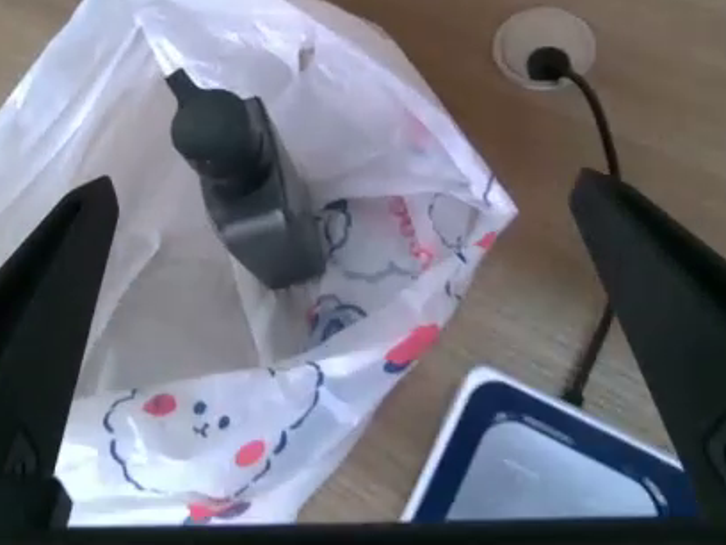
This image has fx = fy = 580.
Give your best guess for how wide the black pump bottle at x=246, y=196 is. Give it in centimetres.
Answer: I'd say 4.0 centimetres.
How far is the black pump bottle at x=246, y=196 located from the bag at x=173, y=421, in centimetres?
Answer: About 9.7 centimetres.
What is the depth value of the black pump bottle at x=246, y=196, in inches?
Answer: Roughly 9.6 inches from the viewpoint.
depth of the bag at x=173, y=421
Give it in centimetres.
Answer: 23.6 centimetres, roughly.
